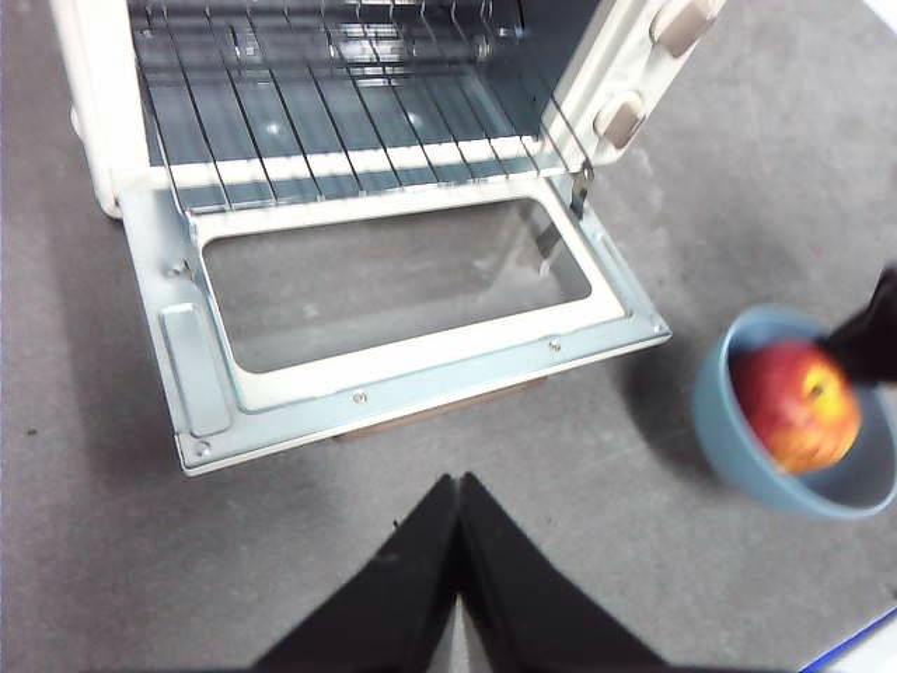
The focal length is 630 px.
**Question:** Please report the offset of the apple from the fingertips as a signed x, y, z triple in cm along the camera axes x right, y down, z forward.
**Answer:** (19.5, 0.5, 25.0)

